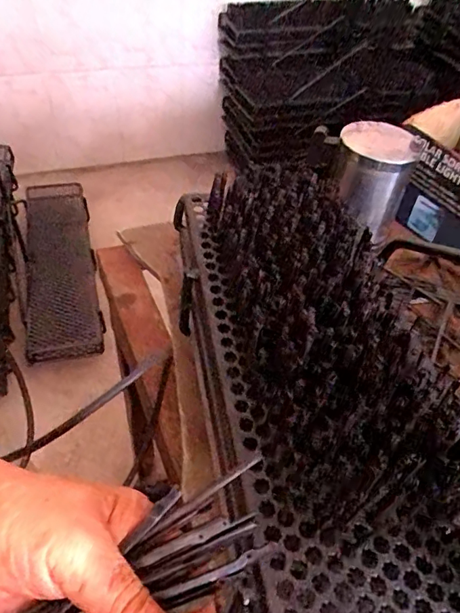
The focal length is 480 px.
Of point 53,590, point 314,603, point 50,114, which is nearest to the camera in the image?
point 53,590

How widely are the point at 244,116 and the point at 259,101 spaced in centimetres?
13.4

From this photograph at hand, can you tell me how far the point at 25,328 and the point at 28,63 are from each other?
832mm

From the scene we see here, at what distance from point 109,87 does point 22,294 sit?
81.1 cm

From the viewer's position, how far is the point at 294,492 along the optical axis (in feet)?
0.816

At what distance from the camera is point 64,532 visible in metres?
0.182

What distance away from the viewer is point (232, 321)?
1.061 feet

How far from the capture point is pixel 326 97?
4.351 ft

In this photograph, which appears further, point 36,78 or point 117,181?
point 117,181

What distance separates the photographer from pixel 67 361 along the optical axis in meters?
1.034

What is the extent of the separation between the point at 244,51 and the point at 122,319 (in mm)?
1170

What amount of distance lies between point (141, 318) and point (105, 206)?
1381 mm

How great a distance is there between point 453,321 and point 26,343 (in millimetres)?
874

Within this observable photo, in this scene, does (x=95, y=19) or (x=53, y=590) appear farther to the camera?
(x=95, y=19)

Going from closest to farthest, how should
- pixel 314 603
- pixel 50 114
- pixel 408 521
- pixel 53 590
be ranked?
pixel 53 590
pixel 314 603
pixel 408 521
pixel 50 114

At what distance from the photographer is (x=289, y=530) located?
233 mm

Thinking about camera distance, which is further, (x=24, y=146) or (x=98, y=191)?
(x=98, y=191)

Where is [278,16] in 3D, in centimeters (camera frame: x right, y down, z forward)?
(14.1, -83.8, 141.2)

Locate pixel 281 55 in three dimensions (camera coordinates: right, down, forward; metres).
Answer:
(0.141, -0.685, 1.334)

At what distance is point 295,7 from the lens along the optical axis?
4.519 ft

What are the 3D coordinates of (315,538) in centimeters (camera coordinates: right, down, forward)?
(4.1, 11.2, 23.3)

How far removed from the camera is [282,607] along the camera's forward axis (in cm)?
21.2

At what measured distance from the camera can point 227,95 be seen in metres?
1.547
